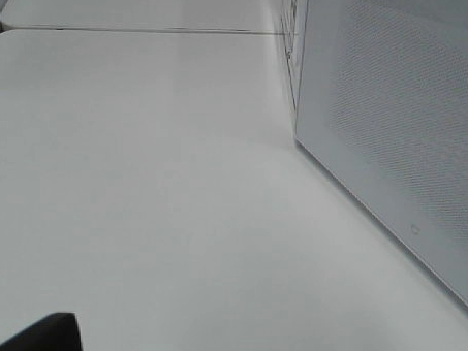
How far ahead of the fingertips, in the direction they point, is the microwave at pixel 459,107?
24.0 centimetres
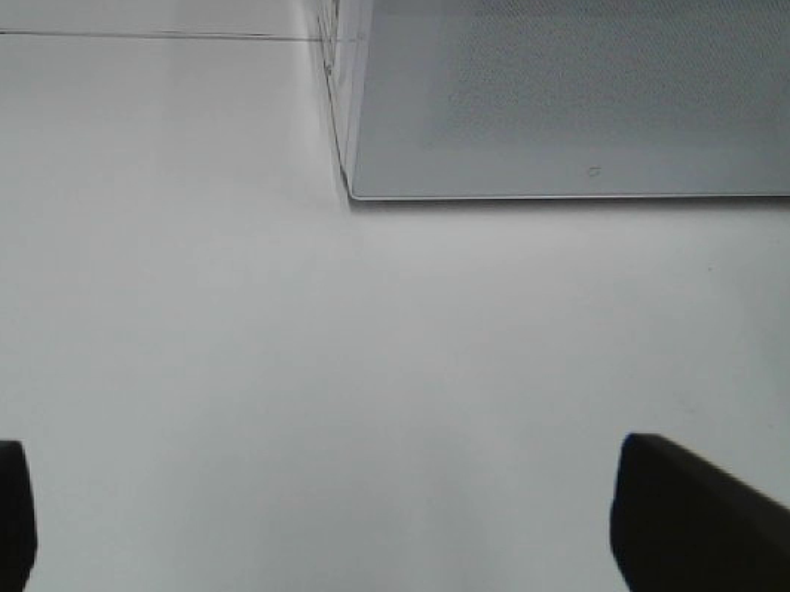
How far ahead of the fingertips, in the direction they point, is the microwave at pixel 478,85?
38.2 centimetres
